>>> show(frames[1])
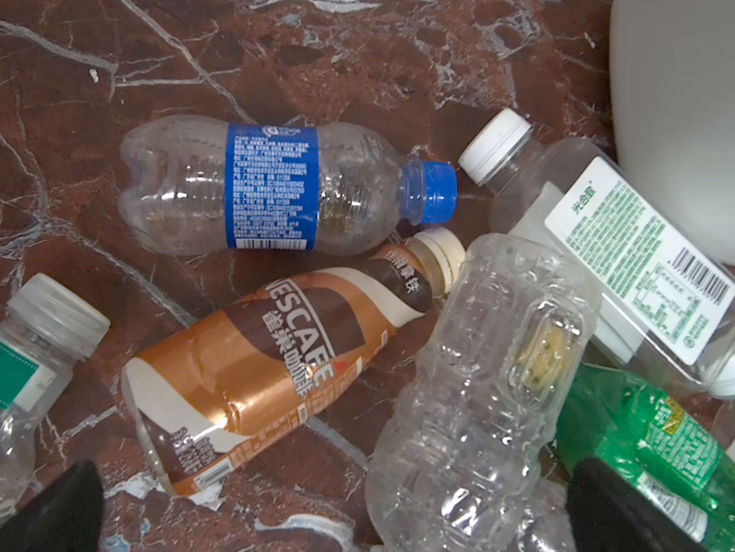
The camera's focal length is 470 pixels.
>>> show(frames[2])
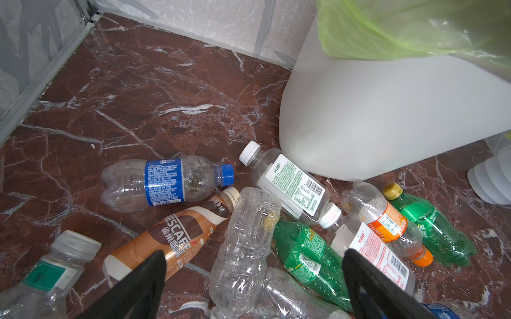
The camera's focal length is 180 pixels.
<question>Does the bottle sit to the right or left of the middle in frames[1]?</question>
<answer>left</answer>
